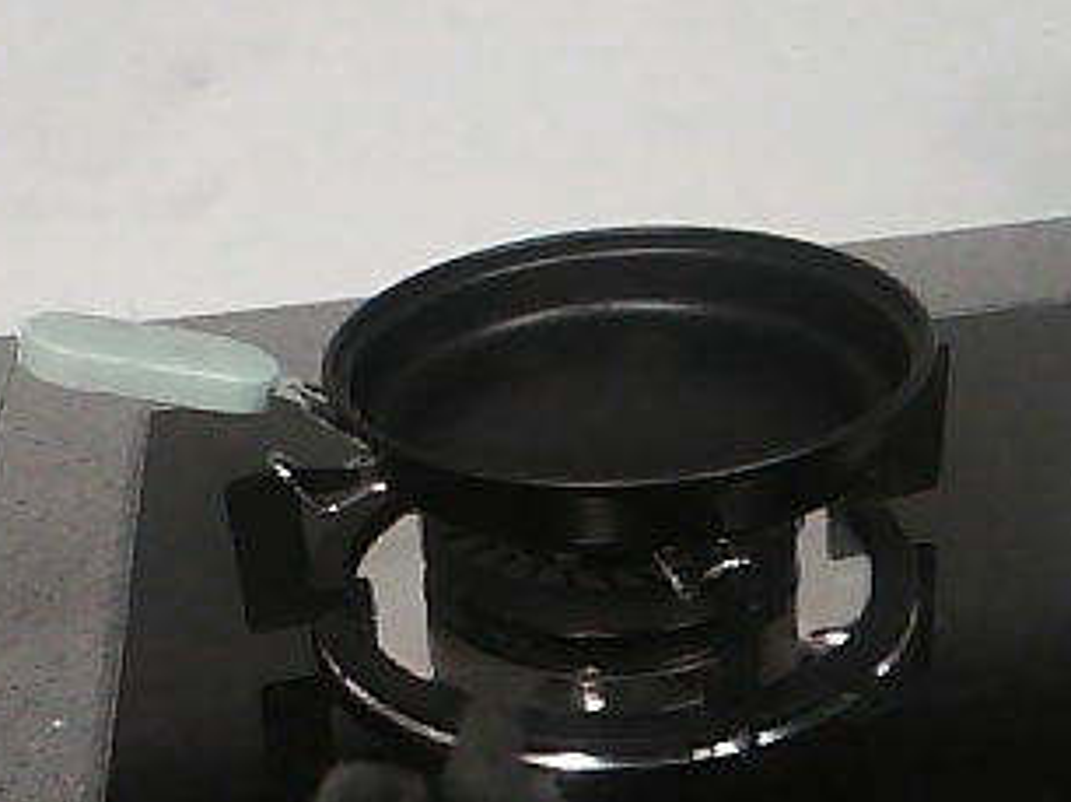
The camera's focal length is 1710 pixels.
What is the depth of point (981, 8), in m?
0.72
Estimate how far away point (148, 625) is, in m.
0.53
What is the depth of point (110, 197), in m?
0.72
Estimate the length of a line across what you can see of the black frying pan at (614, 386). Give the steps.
Real size ≈ 21.7 cm
Edges: (78, 386), (939, 386)
Size in pixels = 939 - 78 = 861 px
